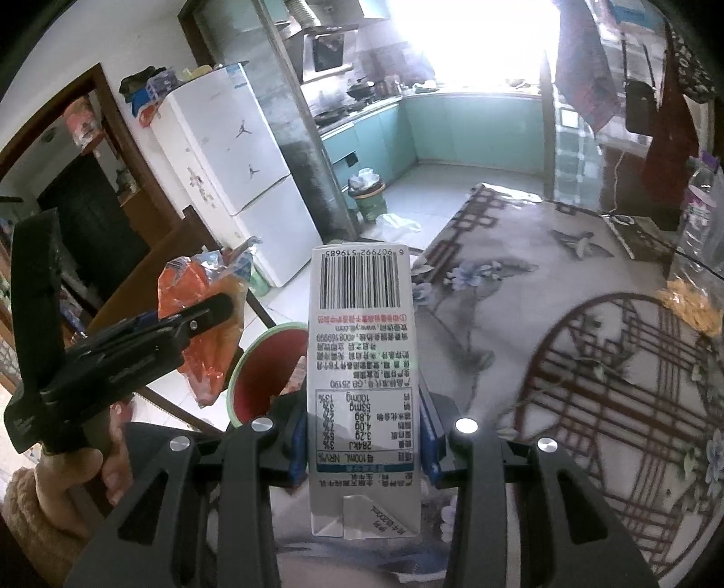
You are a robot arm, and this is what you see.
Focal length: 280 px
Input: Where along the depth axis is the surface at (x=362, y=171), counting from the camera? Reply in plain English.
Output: The surface at (x=362, y=171) sits 185 centimetres from the camera.
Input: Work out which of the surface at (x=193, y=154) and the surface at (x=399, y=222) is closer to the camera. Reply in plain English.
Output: In this photo, of the surface at (x=193, y=154) and the surface at (x=399, y=222), the one closer to the camera is the surface at (x=193, y=154).
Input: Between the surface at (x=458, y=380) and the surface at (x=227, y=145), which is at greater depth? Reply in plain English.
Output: Of the surface at (x=458, y=380) and the surface at (x=227, y=145), the more distant from the viewpoint is the surface at (x=227, y=145).
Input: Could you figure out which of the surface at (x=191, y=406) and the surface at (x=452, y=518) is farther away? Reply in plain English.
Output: Between the surface at (x=191, y=406) and the surface at (x=452, y=518), the more distant from the lens is the surface at (x=191, y=406).
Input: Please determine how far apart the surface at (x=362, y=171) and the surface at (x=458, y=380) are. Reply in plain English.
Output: The distance from the surface at (x=362, y=171) to the surface at (x=458, y=380) is 188 centimetres.
